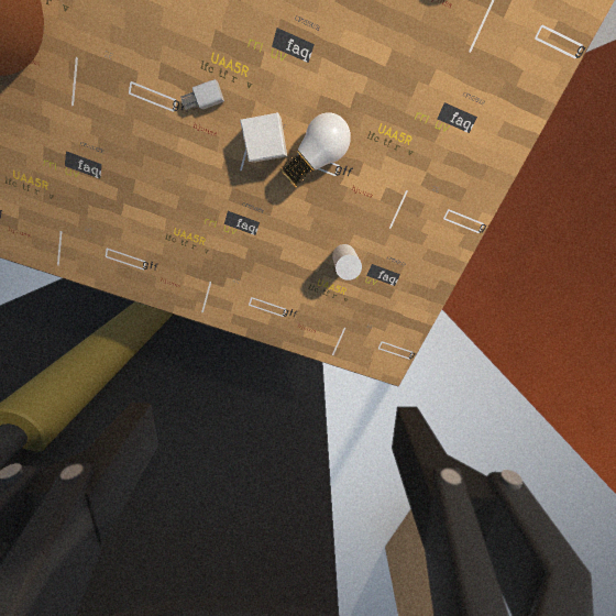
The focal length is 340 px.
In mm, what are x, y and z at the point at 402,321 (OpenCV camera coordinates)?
(120, 18, 432)

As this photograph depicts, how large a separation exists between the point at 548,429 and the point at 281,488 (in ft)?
3.927

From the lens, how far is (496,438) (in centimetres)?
130.2

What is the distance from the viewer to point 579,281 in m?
0.599

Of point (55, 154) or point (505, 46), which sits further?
point (55, 154)

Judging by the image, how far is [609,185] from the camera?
60.3 cm

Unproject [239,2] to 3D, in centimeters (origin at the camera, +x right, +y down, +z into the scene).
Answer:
(-6.3, -28.1, 31.2)

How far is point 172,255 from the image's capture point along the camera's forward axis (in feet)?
1.318

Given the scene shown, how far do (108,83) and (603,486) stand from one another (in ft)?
6.583

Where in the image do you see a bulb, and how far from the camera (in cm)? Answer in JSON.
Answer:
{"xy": [319, 146], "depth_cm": 32.0}

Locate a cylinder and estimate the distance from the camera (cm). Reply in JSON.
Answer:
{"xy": [347, 262], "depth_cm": 34.8}

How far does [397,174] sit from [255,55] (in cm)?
18.2

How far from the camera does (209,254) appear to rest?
15.78 inches

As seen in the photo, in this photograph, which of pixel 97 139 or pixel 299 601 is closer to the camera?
pixel 97 139

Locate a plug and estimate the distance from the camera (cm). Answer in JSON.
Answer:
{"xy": [202, 96], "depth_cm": 32.8}

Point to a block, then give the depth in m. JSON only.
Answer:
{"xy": [264, 138], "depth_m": 0.321}

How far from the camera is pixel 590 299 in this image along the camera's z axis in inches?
22.33

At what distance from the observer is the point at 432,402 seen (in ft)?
4.071

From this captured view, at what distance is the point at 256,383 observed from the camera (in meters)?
0.818

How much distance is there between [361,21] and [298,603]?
0.663m

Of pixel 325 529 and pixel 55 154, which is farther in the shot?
pixel 325 529
